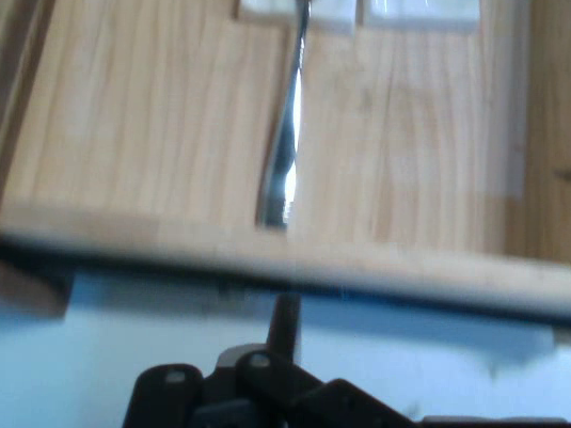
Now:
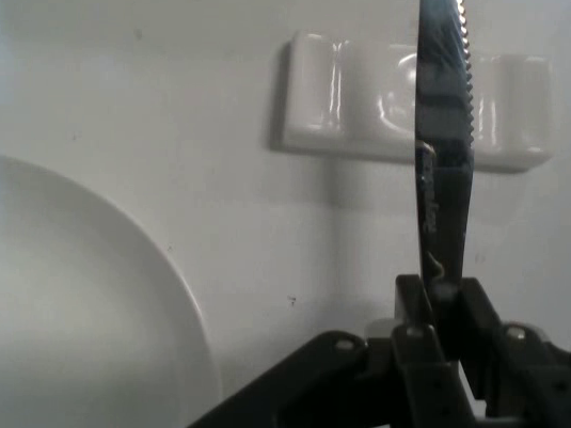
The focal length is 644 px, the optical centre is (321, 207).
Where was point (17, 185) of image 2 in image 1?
out of view
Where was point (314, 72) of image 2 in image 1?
out of view
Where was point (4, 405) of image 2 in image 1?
out of view
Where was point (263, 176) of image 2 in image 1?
out of view
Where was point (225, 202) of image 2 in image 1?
out of view
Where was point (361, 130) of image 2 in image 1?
out of view
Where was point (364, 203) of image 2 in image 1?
out of view
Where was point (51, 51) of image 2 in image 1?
out of view
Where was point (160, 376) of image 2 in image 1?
out of view
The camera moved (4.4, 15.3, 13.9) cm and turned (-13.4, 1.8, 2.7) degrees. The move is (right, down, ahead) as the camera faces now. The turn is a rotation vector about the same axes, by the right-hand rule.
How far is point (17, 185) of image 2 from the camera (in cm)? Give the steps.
Match in image 1: out of view, so can't triangulate
Estimated depth ~ 21.6 cm
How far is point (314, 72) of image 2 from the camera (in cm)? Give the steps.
Match in image 1: out of view, so can't triangulate
Estimated depth ~ 23.6 cm
